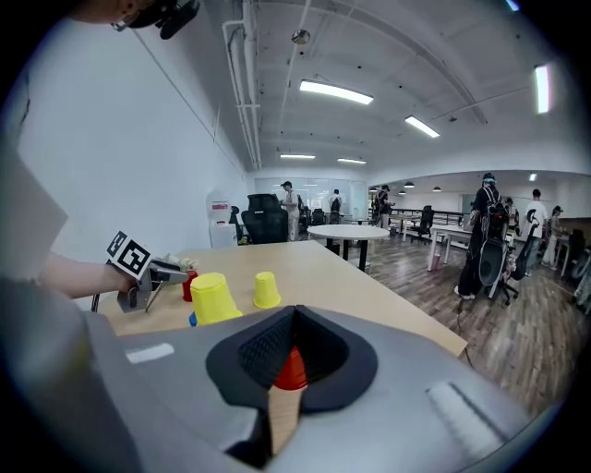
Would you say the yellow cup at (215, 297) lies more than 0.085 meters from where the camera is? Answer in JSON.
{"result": true}

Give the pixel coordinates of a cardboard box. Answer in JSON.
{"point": null}

